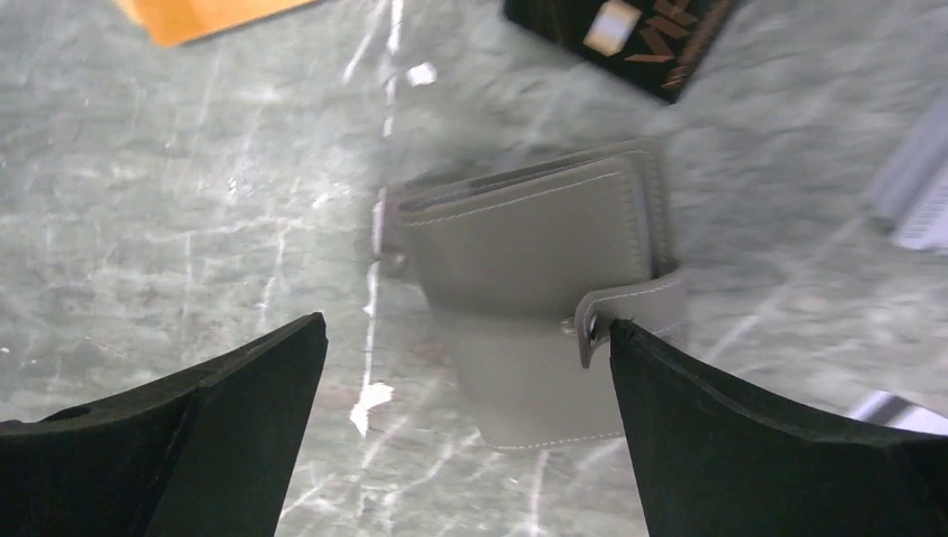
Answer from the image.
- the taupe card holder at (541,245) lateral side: Right.
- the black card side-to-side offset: Right 48mm.
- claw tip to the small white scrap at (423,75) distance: 75mm.
